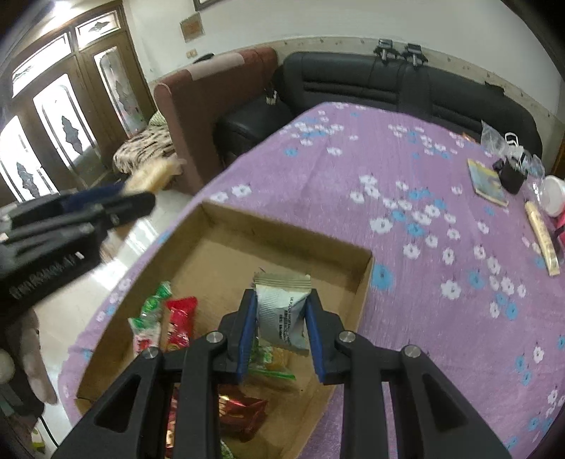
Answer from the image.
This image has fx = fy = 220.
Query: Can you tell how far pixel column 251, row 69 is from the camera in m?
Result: Approximately 1.112 meters
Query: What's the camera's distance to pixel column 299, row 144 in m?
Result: Approximately 0.363 meters
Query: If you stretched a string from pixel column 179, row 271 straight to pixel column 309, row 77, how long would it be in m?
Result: Approximately 1.418 meters
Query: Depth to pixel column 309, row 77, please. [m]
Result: Approximately 1.103 meters
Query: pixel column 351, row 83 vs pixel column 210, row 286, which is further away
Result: Pixel column 351, row 83
